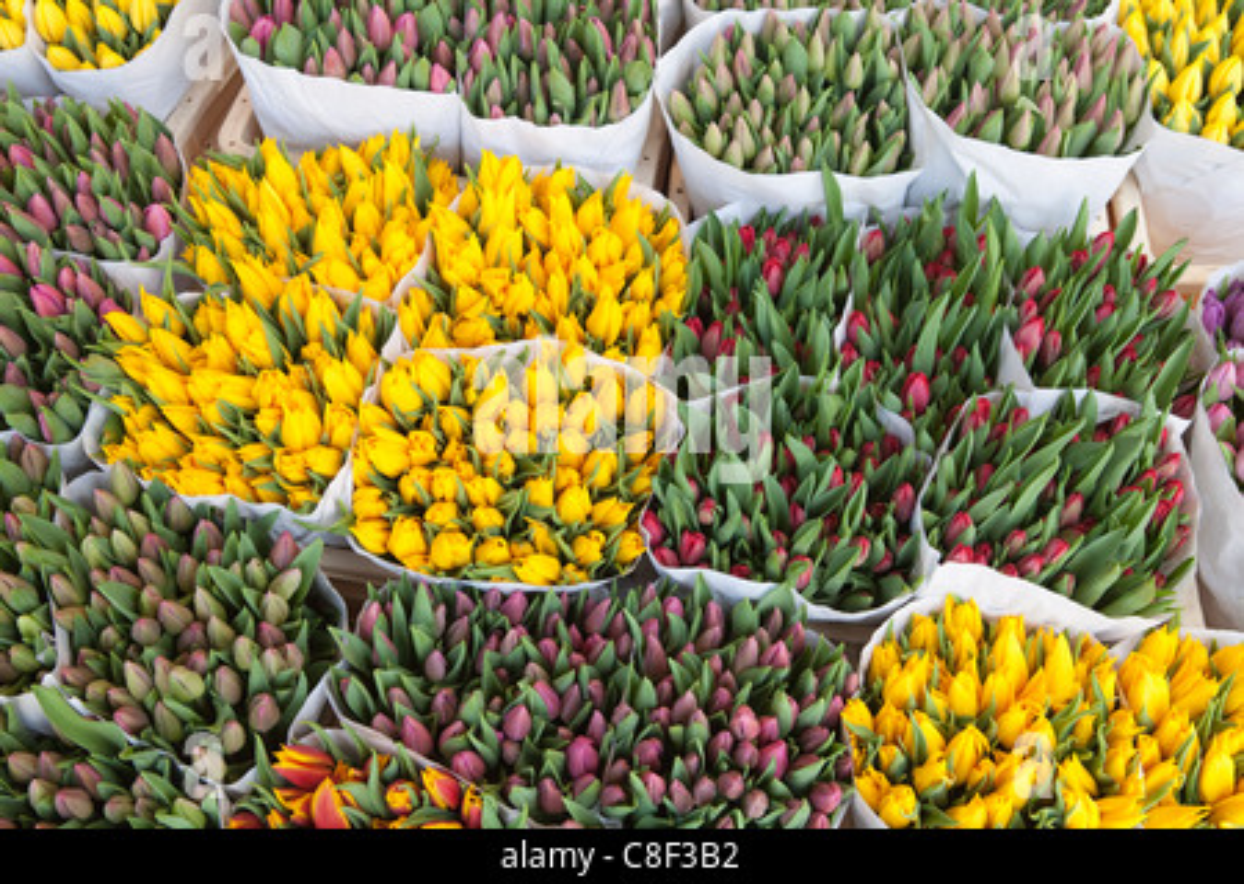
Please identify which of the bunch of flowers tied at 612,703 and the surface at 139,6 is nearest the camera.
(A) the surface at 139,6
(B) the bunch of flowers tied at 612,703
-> B
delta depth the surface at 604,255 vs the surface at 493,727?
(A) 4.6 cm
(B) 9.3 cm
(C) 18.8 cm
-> C
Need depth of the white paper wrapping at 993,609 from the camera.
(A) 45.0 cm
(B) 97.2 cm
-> B
